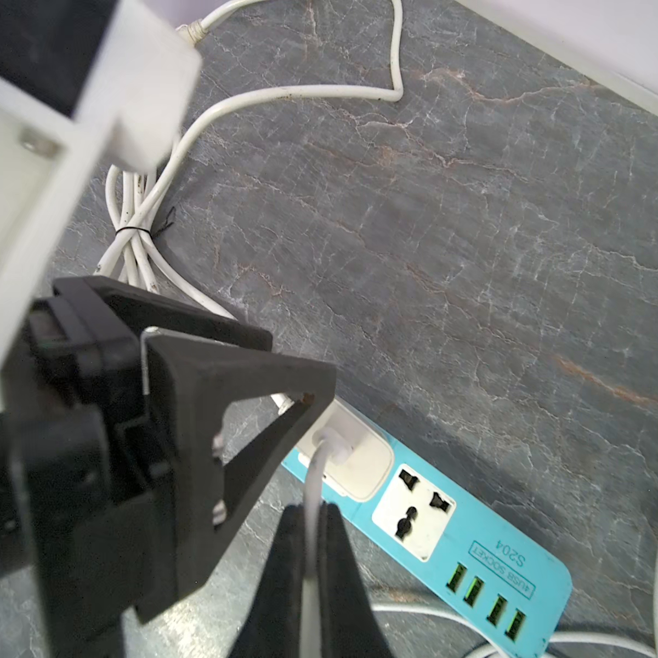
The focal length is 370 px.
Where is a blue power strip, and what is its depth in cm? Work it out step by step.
Location: (493, 574)
Edges: (421, 581), (481, 502)
Span in the image = √((481 - 421)² + (581 - 502)²) = 99 px
Actual span ≈ 4.5 cm
Depth = focal length · actual span / span in the image = 370 · 4.5 / 99 = 16.8 cm
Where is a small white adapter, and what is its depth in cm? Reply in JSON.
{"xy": [358, 469], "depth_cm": 18.5}
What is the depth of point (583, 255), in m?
0.247
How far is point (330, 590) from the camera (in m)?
0.067
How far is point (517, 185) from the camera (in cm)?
26.7
